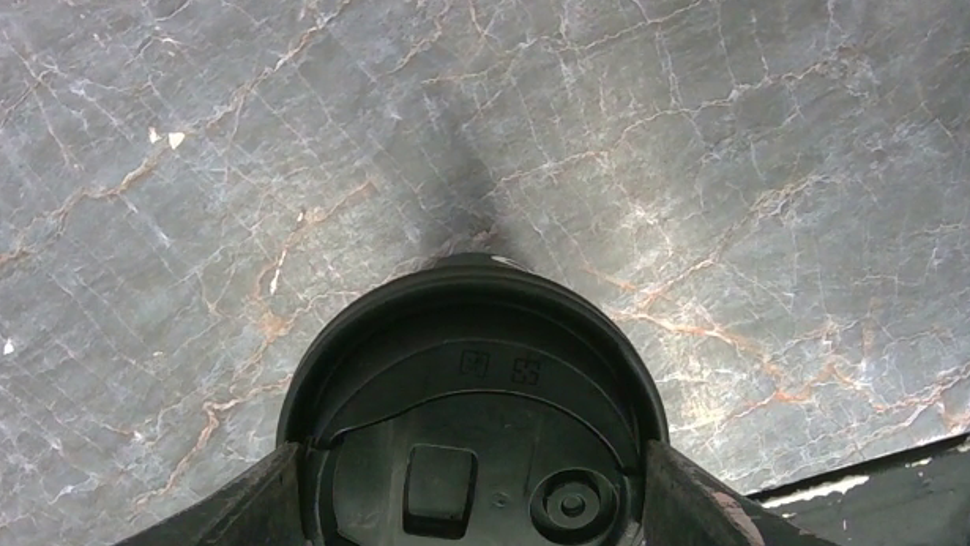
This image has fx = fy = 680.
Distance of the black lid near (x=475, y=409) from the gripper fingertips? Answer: roughly 18 mm
